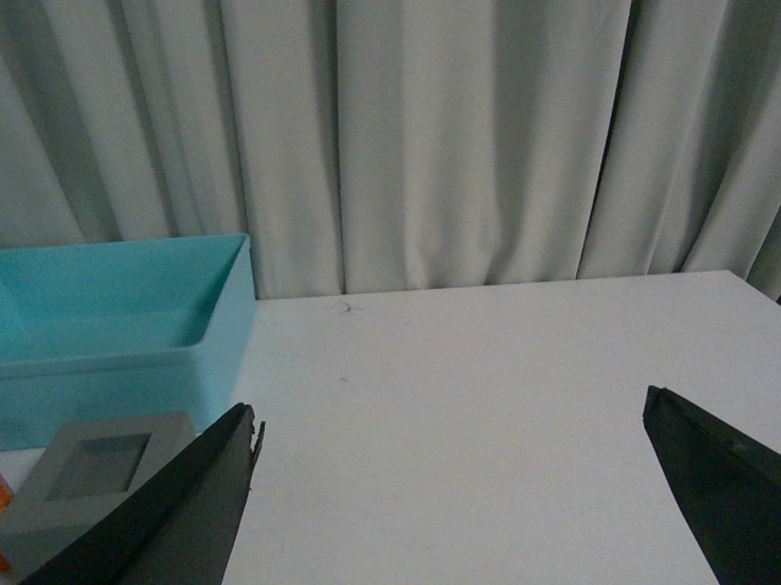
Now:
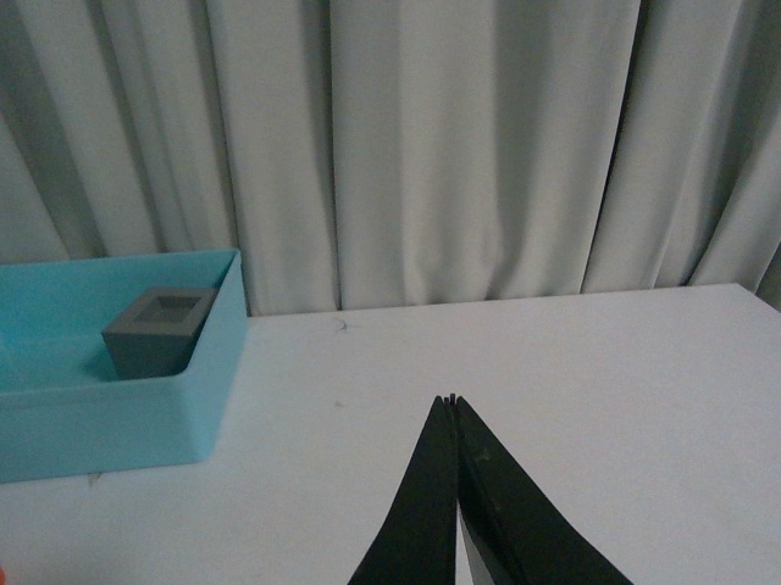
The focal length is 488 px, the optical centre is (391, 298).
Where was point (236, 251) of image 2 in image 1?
[245, 236]
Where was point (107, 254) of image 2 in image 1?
[122, 238]
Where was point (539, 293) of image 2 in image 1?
[537, 278]
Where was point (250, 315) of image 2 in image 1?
[258, 298]
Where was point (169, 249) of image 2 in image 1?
[181, 234]
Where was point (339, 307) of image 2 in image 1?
[344, 291]
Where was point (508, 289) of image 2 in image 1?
[506, 274]
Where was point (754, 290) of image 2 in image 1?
[745, 277]
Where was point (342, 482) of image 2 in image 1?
[346, 449]
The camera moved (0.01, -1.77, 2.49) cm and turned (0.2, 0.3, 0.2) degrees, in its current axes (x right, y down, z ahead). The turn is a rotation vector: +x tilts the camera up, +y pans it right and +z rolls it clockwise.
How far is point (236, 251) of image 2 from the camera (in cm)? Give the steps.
In image 1: (245, 236)
Lens distortion: small
With the camera's turn undone = (245, 236) rotated by (-0.2, -0.3, -0.2) degrees = (242, 238)
Disparity in y = 238 - 251 = -13 px
Pixels from centre = 238 - 298 = -60 px
Depth = (focal length * move down - pixels from centre * move ahead) / disparity = (488 * (-1.77) - (-60) * 2.49) / (-13) = (-863.76 - (-149.4)) / (-13) = -714.36 / (-13) = 55.0 cm
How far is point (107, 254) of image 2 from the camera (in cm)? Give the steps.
In image 1: (122, 238)
Lens distortion: small
With the camera's turn undone = (122, 238) rotated by (-0.2, -0.3, -0.2) degrees = (119, 241)
Disparity in y = 241 - 254 = -13 px
Pixels from centre = 241 - 298 = -57 px
Depth = (focal length * move down - pixels from centre * move ahead) / disparity = (488 * (-1.77) - (-57) * 2.49) / (-13) = (-863.76 - (-141.93)) / (-13) = -721.83 / (-13) = 55.5 cm
